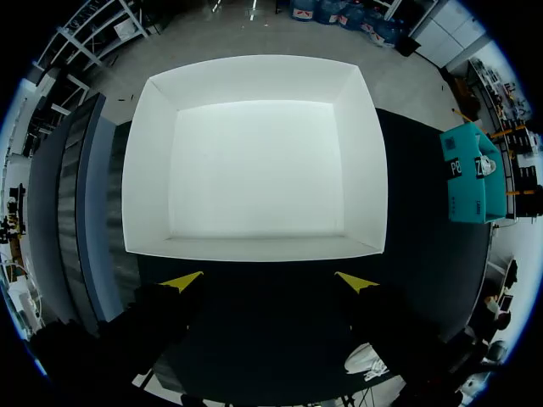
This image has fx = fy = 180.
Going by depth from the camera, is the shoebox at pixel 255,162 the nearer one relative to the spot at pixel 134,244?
No
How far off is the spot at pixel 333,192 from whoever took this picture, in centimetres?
34.6 centimetres
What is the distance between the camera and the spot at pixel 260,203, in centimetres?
34.5 centimetres
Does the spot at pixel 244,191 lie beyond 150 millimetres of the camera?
Yes
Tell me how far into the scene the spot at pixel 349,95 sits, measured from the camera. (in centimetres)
26.1 centimetres
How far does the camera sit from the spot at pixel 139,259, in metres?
0.343 metres
